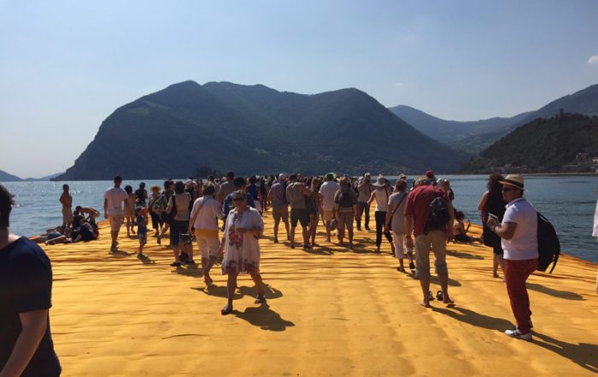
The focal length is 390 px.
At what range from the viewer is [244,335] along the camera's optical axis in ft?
14.5

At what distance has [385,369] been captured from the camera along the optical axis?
11.7 feet

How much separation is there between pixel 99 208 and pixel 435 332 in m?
48.9

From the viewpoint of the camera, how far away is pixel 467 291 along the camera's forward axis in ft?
20.2

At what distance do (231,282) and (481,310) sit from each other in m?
3.34

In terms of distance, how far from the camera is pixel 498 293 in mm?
6000

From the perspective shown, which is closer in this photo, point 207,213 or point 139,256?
point 207,213

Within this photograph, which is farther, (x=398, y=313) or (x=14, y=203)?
(x=398, y=313)

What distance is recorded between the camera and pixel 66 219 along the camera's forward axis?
14.3 metres

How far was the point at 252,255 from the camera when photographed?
17.1 ft

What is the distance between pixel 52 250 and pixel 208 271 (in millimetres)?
6583

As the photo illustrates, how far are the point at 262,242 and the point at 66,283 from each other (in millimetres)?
5284

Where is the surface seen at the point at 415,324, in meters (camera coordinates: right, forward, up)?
(1.39, 4.70, -1.62)

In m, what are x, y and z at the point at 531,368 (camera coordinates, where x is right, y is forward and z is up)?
(2.12, 3.58, -1.64)

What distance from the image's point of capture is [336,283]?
6.66 m

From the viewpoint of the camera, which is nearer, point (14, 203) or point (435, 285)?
point (14, 203)

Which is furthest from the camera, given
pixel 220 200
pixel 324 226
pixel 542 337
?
pixel 324 226

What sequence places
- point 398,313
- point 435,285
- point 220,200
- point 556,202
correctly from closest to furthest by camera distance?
point 398,313 < point 435,285 < point 220,200 < point 556,202

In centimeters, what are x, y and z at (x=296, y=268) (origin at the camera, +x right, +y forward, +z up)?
(-4, 787, -159)

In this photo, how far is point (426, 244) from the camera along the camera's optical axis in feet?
17.2

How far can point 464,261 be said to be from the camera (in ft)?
28.7

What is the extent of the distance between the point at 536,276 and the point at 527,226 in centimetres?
402

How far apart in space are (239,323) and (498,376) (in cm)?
282
